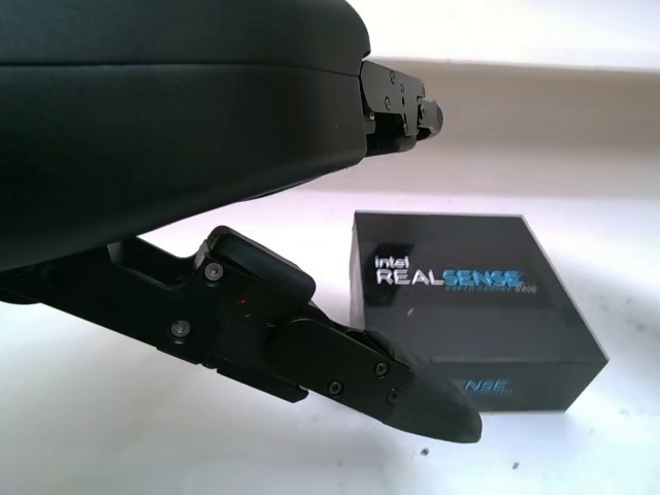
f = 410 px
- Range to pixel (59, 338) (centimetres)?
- 21.1 cm
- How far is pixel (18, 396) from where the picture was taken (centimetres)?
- 18.7 cm
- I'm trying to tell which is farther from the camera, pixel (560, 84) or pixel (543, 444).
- Pixel (560, 84)
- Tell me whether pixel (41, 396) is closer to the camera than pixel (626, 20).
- Yep
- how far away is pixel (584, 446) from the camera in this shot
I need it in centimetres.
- 18.5 cm
